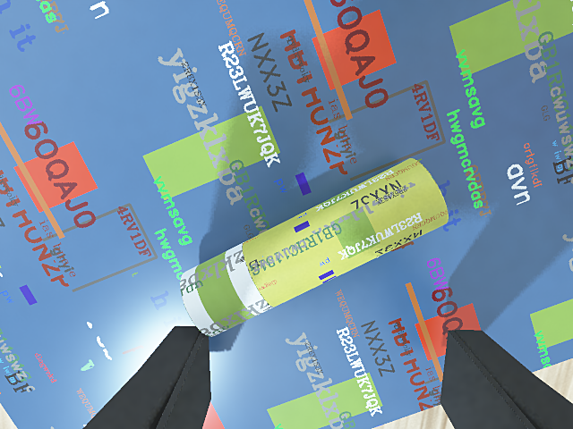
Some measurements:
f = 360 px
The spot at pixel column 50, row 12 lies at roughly 3.4 in from the camera.
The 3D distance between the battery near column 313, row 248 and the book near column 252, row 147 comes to 1.3 in.
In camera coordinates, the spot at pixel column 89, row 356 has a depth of 4.2 in.
